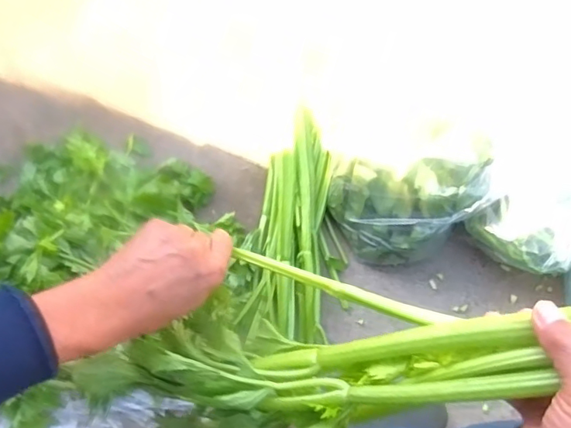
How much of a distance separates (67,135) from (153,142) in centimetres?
15.3

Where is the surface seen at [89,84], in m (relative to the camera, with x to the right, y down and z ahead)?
(-0.364, -0.239, 1.053)

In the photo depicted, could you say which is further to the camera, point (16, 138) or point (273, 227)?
point (16, 138)

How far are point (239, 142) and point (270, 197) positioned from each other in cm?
15.3

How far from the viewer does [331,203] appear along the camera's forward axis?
2.995ft

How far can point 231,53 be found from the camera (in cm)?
107.9

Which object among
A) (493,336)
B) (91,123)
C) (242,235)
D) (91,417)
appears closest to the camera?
(493,336)

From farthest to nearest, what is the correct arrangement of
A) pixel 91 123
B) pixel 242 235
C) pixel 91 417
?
pixel 91 123 > pixel 242 235 > pixel 91 417

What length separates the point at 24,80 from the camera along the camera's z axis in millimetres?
1025

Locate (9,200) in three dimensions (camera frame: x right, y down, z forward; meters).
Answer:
(-0.452, -0.022, 0.920)

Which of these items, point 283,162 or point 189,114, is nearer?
point 283,162

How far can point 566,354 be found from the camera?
1.105ft

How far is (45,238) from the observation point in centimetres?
80.5

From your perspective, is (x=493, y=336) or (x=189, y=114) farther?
(x=189, y=114)

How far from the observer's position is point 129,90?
106.0 centimetres

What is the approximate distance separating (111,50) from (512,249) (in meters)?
0.799

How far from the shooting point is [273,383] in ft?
1.453

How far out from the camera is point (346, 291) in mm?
460

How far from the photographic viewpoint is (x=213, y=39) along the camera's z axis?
42.63 inches

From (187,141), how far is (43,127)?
25.5 centimetres

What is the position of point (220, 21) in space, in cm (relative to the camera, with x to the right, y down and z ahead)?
(-12.5, -36.9, 109.5)

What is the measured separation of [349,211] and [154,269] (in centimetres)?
49.7

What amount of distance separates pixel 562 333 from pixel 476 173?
0.495 metres
